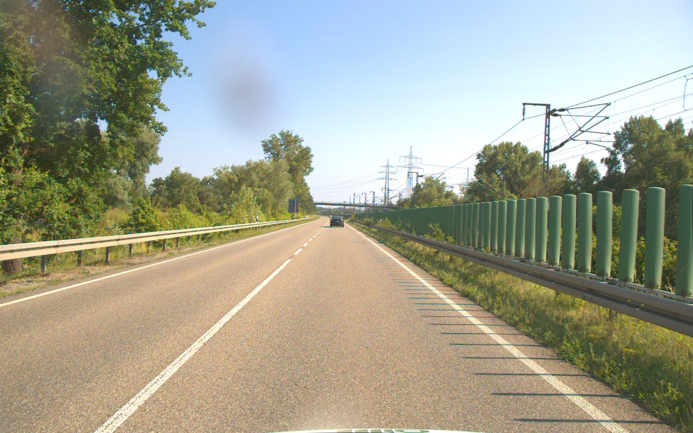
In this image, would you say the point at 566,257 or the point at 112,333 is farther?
the point at 566,257

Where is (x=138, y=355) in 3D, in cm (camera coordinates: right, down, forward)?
(-228, 144, 620)

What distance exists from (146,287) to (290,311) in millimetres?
4188

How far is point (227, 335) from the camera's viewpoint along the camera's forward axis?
23.7 feet

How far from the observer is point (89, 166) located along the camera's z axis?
2088 cm

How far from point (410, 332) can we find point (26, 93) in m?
13.1

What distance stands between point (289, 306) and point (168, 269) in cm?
734

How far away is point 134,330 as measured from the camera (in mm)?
7487

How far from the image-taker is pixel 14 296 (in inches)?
402

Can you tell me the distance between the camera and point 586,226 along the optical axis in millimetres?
9163

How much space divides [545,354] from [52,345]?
18.4ft

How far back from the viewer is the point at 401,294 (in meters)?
11.4

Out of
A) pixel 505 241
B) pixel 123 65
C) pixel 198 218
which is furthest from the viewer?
pixel 198 218

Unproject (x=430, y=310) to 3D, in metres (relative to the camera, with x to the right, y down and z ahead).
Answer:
(1.29, 1.53, 9.60)

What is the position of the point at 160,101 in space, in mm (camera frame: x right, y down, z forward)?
(-6412, -3543, 19478)

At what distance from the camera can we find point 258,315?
28.7 ft

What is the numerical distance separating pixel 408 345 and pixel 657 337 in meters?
2.78

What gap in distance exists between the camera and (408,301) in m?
10.5

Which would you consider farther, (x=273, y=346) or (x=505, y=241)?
(x=505, y=241)

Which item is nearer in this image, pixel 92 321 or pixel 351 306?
pixel 92 321

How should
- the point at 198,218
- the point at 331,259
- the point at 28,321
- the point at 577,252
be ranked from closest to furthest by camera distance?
1. the point at 28,321
2. the point at 577,252
3. the point at 331,259
4. the point at 198,218

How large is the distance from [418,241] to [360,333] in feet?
60.6

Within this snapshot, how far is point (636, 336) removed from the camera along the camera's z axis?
6856 mm
